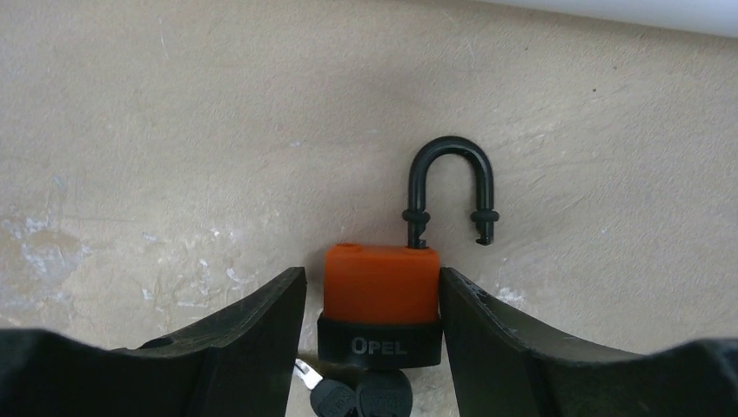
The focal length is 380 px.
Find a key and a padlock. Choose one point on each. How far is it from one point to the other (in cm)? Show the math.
Key: at (383, 388), depth ≈ 14.1 cm
Padlock: at (380, 329), depth ≈ 12.9 cm
Gap across the image ≈ 2.6 cm
Depth gap = 14.1 - 12.9 = 1.2 cm
Straight-line distance = √(gap across the image² + depth gap²) = √(2.6² + 1.2²) = 2.9 cm
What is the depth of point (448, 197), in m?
0.147
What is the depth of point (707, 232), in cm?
14.3
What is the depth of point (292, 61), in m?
0.143
